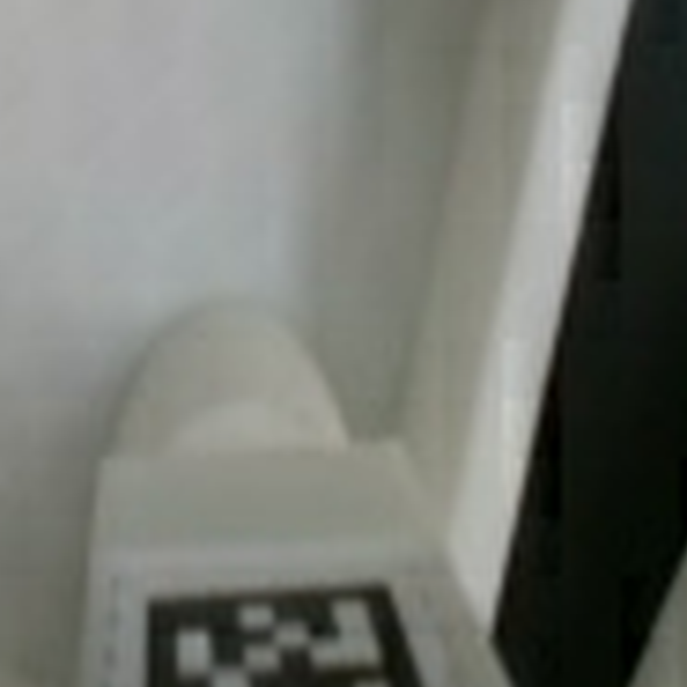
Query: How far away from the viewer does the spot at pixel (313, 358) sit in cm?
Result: roughly 14.9 centimeters
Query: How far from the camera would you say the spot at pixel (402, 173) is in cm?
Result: roughly 14.8 centimeters
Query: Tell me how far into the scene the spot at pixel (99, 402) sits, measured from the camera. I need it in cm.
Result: roughly 14.6 centimeters
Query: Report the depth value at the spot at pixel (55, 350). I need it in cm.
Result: roughly 14.4 centimeters
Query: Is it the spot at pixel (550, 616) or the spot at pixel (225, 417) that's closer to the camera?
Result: the spot at pixel (225, 417)
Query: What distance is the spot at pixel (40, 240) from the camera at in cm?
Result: roughly 14.1 centimeters
